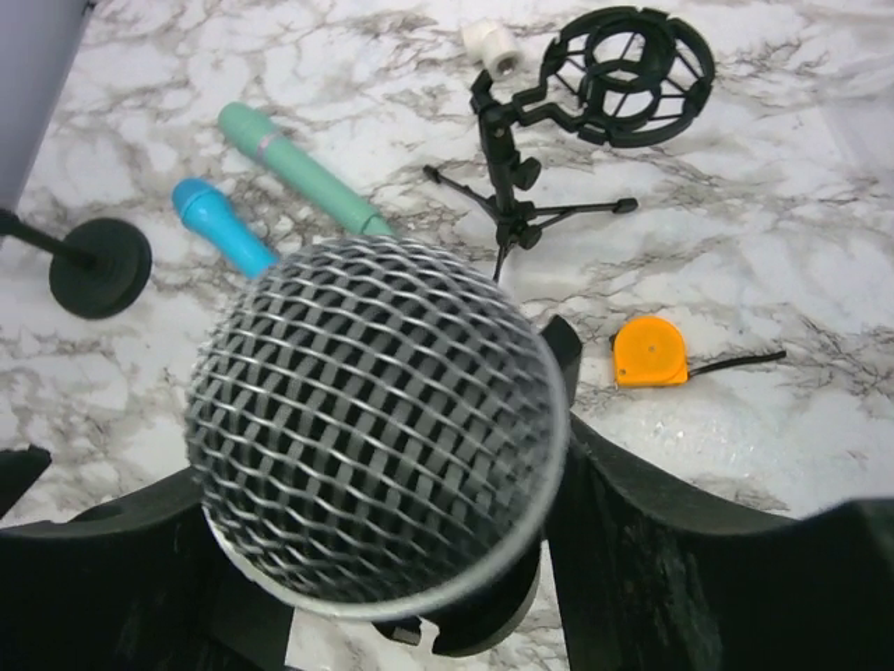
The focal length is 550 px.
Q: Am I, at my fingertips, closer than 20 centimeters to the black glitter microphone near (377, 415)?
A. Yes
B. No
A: A.
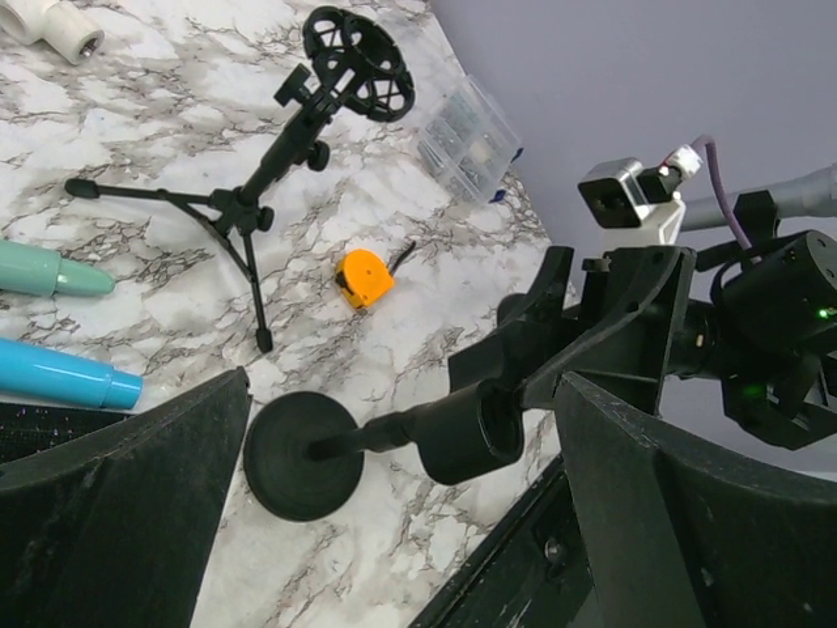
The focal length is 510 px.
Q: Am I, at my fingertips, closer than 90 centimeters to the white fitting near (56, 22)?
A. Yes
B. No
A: A.
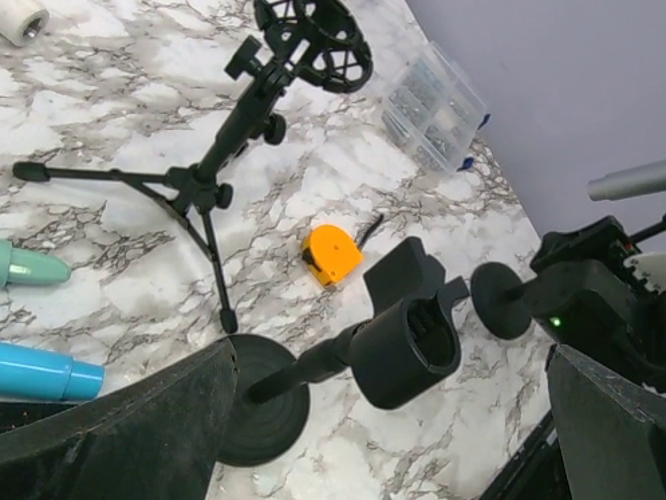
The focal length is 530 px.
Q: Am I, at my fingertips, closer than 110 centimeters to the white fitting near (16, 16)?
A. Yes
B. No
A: A.
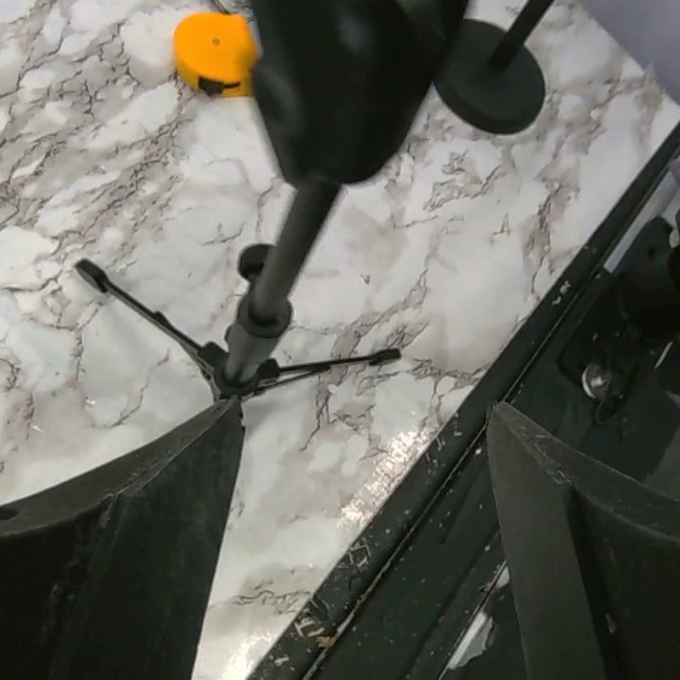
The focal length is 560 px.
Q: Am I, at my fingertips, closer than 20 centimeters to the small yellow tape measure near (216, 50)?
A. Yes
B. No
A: B.
